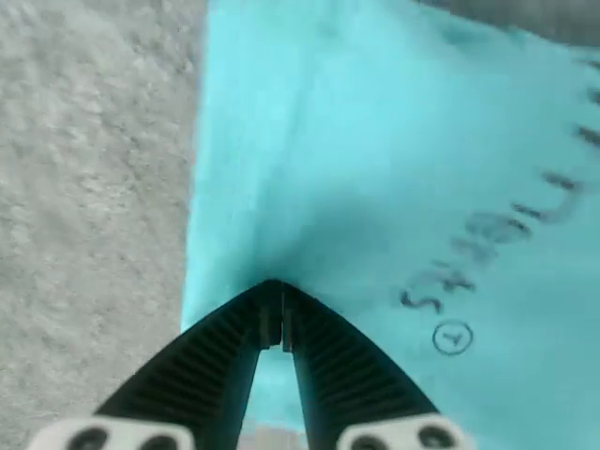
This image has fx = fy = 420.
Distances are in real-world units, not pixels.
Query: Calculate the distance from pixel column 211, row 41 to pixel column 142, row 174.
Result: 4.7 cm
Query: Judge whether pixel column 142, row 174 lies more than 6 cm away from the camera. Write 1 for yes and 0 for no.
Result: 1
Query: Next, the distance between the teal shirt @ column 374, row 169 and pixel column 49, row 154.
Result: 9.7 cm
Query: In terms of distance to the camera, which is greater: pixel column 211, row 41 or pixel column 49, row 154?
Result: Pixel column 49, row 154
Query: I'd like the distance from the camera to pixel column 444, row 161.
Result: 10.9 cm
Query: Tell me the distance between pixel column 410, row 106 and pixel column 444, row 161.
Result: 1.7 cm
